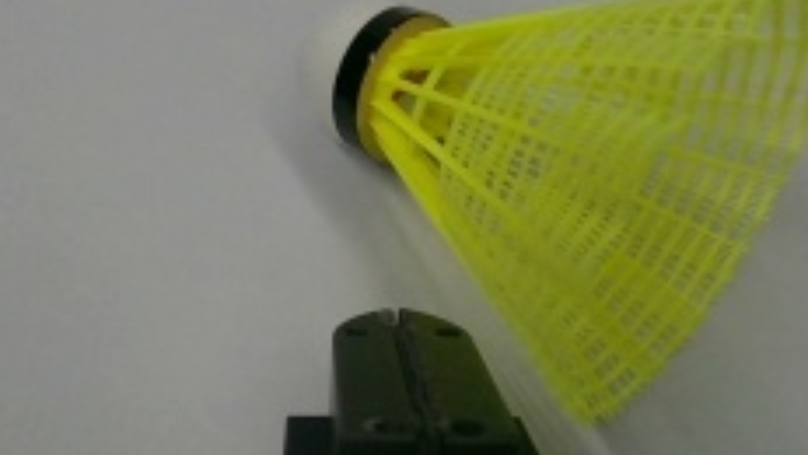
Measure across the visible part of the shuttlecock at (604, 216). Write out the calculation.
Actual size ≈ 6.2 cm
Opposite edges: (584, 3), (623, 404)
Size in pixels = √((623 - 584)² + (404 - 3)²) = 403 px
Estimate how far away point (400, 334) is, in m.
0.099
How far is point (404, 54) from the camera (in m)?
0.124
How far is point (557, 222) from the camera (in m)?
0.093
